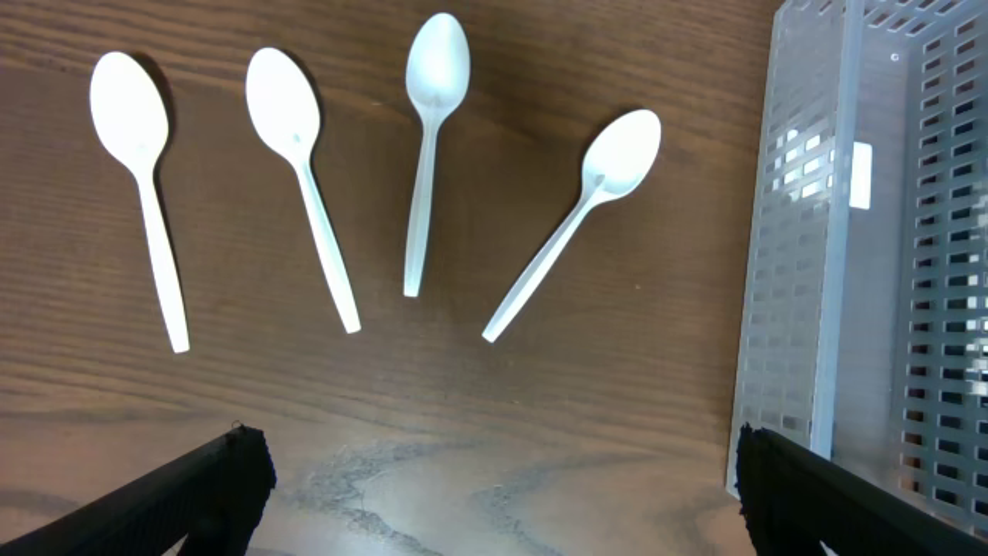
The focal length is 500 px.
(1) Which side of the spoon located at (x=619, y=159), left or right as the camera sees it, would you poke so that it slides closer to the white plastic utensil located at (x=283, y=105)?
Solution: right
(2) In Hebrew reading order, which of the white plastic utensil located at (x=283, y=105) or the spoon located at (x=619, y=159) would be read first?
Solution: the spoon
